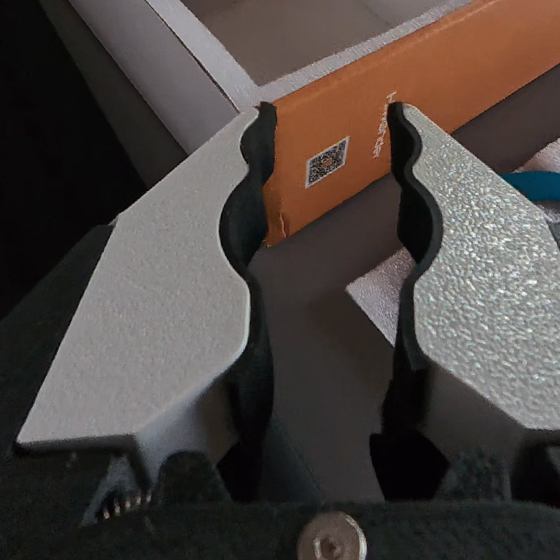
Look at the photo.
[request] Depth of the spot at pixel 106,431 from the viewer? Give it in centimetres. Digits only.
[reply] 7.2
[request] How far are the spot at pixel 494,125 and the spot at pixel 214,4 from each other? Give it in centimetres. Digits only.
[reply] 16.6
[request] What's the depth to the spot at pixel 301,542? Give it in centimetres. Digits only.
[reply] 5.8
